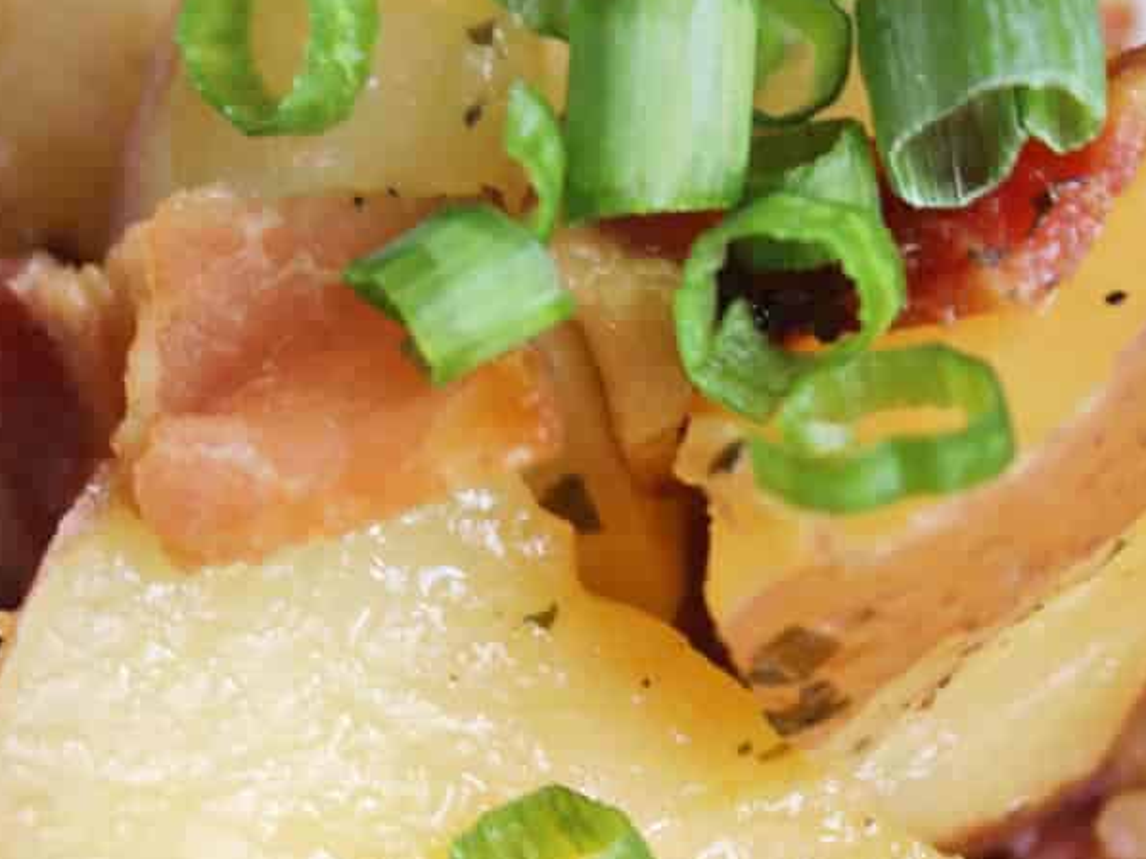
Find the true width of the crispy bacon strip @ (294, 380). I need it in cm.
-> 1.8 cm
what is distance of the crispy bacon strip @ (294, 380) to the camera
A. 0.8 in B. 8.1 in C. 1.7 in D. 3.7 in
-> B.
